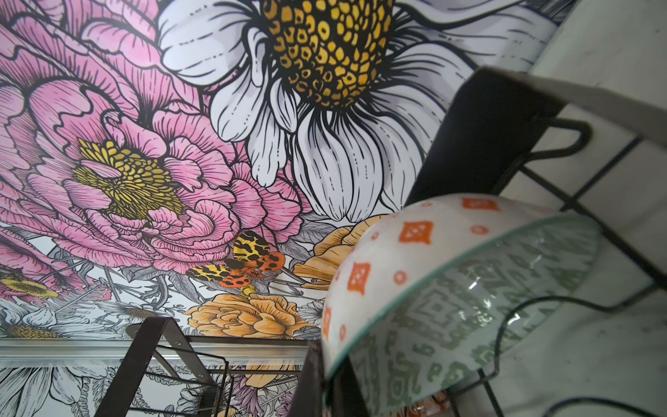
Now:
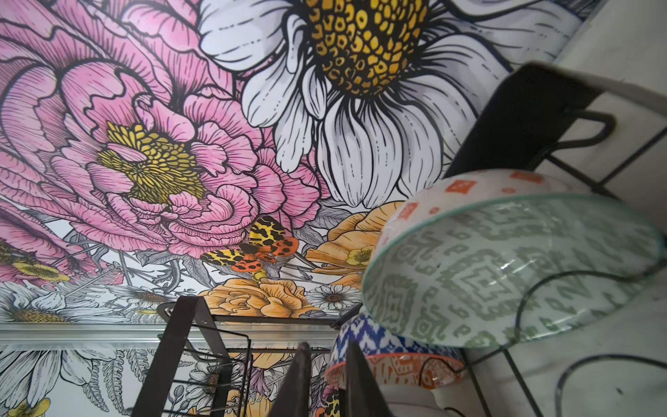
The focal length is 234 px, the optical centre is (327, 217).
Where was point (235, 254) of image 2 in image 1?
[220, 270]
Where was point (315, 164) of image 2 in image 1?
[293, 178]
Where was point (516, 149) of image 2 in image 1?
[484, 161]
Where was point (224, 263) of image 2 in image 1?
[211, 279]
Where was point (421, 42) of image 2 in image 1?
[388, 52]
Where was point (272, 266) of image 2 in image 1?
[260, 282]
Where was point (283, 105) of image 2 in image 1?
[253, 119]
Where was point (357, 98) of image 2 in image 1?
[329, 110]
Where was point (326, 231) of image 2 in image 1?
[312, 246]
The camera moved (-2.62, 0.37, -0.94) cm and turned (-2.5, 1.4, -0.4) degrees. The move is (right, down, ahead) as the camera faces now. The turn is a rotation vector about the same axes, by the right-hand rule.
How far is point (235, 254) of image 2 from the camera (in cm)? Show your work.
Match in image 1: (220, 270)
Lens distortion: small
Without the rotation = (220, 270) rotated by (2.5, -1.4, 0.4) degrees = (214, 259)
Parallax in x = 214 − 235 = -21 px
Pixels from centre = 214 − 327 = -113 px
Depth = (focal length × move right − pixels from centre × move ahead) / parallax = (234 × (-2.62) − (-113) × (-0.94)) / (-21) = (-613.08 − 106.22) / (-21) = -719.3 / (-21) = 34.3 cm
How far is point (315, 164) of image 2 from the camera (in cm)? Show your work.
Match in image 1: (293, 178)
Lens distortion: small
Without the rotation = (293, 178) rotated by (2.5, -1.4, 0.4) degrees = (287, 167)
Parallax in x = 287 − 315 = -28 px
Pixels from centre = 287 − 327 = -40 px
Depth = (focal length × move right − pixels from centre × move ahead) / parallax = (234 × (-2.62) − (-40) × (-0.94)) / (-28) = (-613.08 − 37.6) / (-28) = -650.68 / (-28) = 23.2 cm
